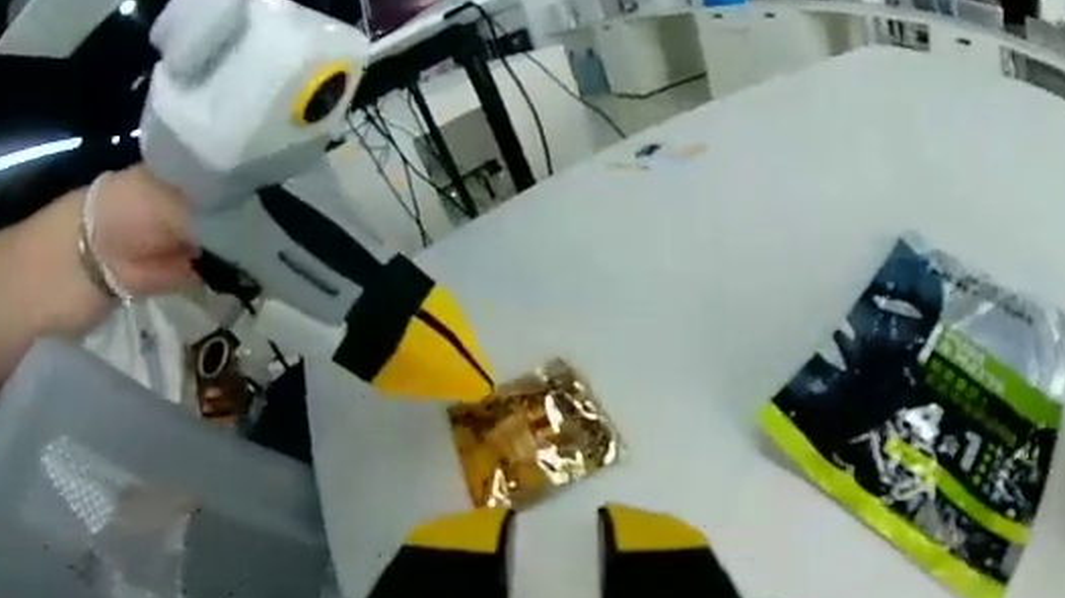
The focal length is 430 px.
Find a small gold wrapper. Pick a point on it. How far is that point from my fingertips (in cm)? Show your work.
Where the fingertips would meet: at (583, 493), depth ~ 12.8 cm
Small gold wrapper: at (538, 436), depth ~ 16.6 cm
Ahead = object depth - fingertip depth = 16.6 - 12.8 = 3.8 cm
Right of the fingertips ~ -1.5 cm
Down from the fingertips ~ -0.9 cm
Straight-line distance = sqrt(ahead**2 + right**2 + down**2) = sqrt(3.8**2 + (-1.5)**2 + (-0.9)**2) = 4.2 cm
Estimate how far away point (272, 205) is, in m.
0.124
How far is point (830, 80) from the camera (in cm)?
41.0
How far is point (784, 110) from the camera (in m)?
0.354
